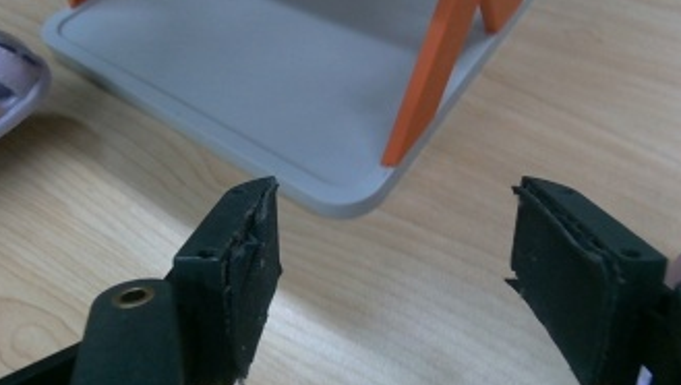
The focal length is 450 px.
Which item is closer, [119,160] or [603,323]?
[603,323]

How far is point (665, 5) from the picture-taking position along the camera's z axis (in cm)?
26.1

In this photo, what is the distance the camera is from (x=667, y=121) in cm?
21.4

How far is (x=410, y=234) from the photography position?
19.1cm

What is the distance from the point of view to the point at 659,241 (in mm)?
181

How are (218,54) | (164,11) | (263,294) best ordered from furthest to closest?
(164,11)
(218,54)
(263,294)

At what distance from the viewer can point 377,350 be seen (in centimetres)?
16.7

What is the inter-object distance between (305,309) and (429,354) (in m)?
0.05

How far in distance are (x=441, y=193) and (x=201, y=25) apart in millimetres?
177

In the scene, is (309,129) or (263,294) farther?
(309,129)

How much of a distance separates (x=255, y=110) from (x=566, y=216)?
0.17 metres

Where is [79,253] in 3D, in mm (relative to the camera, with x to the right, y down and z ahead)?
(-113, 26, 200)

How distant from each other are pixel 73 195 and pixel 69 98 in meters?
0.07

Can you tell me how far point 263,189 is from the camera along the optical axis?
0.10m

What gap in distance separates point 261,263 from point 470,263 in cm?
11.6

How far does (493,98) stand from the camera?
230mm

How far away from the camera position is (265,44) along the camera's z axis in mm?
255

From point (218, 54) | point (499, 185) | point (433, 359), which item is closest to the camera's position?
point (433, 359)

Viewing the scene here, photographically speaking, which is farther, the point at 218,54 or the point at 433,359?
the point at 218,54

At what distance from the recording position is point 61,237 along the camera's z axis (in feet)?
0.68

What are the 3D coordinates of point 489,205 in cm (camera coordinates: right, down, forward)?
(6.6, 0.6, 19.6)

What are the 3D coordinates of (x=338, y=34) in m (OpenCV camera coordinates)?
(-0.001, -0.091, 0.256)

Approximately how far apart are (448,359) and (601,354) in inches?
3.83
